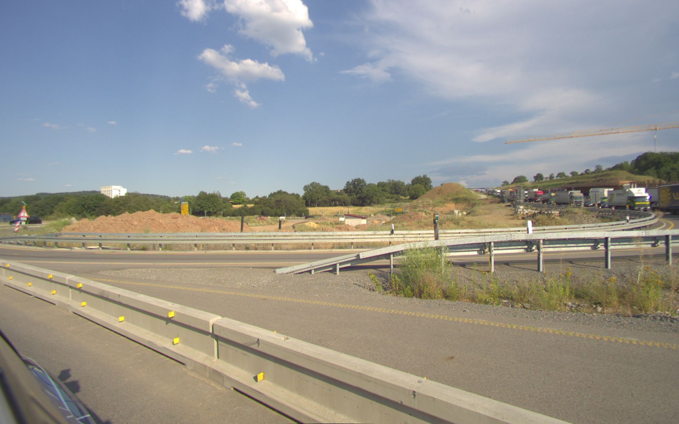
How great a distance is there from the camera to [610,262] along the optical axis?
9.60m

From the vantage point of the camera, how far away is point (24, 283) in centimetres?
687

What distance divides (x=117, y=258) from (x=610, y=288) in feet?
54.5

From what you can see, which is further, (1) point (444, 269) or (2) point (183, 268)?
(2) point (183, 268)

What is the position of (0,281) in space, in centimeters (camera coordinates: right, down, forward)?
(-732, 150, 774)

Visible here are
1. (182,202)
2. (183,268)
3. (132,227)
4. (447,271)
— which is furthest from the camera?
(182,202)

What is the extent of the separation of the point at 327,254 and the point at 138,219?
44967 millimetres

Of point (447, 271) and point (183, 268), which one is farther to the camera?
point (183, 268)

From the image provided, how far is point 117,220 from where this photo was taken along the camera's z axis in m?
48.1

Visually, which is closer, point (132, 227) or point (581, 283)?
point (581, 283)

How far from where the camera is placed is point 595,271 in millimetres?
9091

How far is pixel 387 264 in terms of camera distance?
35.6ft

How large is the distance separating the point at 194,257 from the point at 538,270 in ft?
42.2

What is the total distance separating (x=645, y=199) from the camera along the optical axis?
57804 millimetres

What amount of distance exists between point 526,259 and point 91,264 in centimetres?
1450

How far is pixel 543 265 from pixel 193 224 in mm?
53881

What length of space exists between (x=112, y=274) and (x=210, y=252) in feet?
24.4

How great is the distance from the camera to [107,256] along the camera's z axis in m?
15.6

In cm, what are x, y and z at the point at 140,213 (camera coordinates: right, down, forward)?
(-2892, 38, 5265)

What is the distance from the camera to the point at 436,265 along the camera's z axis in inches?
316

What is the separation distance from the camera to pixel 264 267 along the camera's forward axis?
10.8 meters

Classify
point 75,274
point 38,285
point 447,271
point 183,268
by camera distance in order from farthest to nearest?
point 183,268 → point 75,274 → point 447,271 → point 38,285

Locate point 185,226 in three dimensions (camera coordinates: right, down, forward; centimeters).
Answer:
(-2218, 226, 5251)
